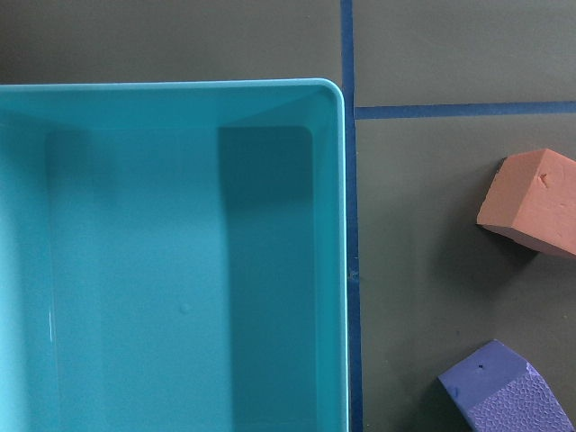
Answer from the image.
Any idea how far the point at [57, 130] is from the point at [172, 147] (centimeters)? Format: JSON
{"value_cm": 9.4}

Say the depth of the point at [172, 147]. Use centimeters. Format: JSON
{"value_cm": 34.5}

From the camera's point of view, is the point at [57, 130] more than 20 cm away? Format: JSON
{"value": true}

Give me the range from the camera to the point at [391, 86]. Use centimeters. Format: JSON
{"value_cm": 34.6}

